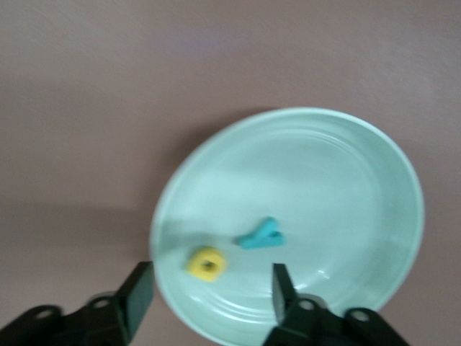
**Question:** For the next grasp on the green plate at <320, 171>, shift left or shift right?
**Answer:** Right

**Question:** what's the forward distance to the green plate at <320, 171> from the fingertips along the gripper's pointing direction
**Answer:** Around 5.0 cm

